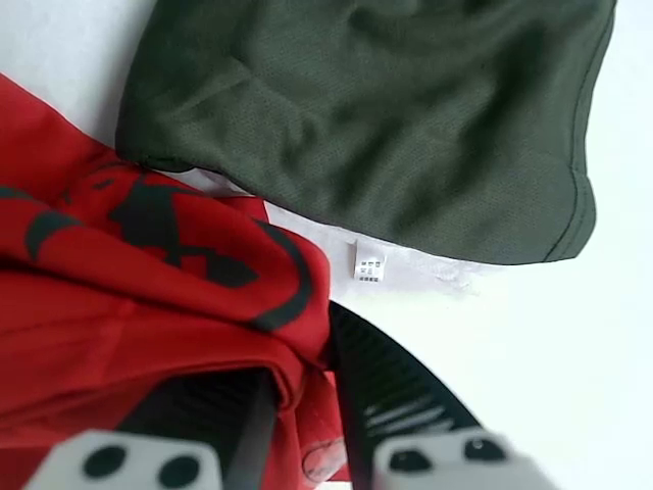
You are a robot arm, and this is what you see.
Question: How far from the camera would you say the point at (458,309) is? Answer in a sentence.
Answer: The point at (458,309) lies at roughly 21.7 cm from the camera.

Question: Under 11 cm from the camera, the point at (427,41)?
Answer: no

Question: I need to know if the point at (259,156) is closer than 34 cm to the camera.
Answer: yes

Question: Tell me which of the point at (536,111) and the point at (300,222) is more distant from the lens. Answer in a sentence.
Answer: Comparing the point at (536,111) with the point at (300,222), the object at greater depth is the point at (300,222).

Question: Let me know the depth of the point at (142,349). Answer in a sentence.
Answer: The distance between the camera and the point at (142,349) comes out to 10.3 cm.

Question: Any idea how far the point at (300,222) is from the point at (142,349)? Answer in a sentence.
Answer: The point at (300,222) and the point at (142,349) are 10.7 cm apart.

